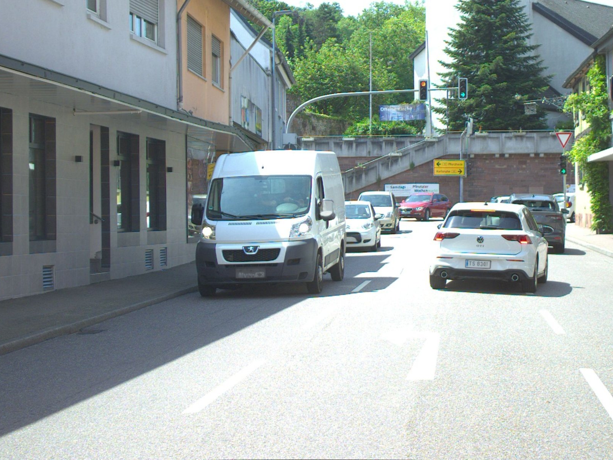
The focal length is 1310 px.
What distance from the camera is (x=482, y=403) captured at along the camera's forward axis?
9756 millimetres

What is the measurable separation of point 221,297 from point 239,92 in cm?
1577

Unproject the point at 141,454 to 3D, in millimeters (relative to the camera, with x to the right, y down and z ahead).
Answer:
(-1006, 1364, 8027)

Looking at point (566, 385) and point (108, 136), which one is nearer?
point (566, 385)

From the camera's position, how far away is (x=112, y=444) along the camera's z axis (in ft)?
28.0

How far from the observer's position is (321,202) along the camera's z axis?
75.9 feet

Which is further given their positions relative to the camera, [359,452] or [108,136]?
[108,136]

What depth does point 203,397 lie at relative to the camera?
10608mm

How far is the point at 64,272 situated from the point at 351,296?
185 inches

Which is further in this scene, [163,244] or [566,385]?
[163,244]

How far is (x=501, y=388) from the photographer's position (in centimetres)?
1070

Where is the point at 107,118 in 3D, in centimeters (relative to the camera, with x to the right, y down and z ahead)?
(-356, -197, 2343)

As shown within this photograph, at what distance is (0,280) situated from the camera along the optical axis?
18.9 m

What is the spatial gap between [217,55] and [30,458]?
25410 mm

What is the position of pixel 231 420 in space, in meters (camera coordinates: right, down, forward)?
(-0.54, 1.36, 9.40)

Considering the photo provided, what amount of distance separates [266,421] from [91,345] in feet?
19.8

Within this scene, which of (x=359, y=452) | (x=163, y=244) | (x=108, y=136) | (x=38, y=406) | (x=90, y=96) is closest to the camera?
(x=359, y=452)

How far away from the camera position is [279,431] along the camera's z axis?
8754mm

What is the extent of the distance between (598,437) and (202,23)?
78.9 ft

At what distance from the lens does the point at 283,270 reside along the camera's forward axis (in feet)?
69.3

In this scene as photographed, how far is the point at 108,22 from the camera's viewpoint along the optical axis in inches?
922

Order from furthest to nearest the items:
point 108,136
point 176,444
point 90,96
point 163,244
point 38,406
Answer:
point 163,244
point 108,136
point 90,96
point 38,406
point 176,444

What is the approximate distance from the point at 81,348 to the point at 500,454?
7457 mm
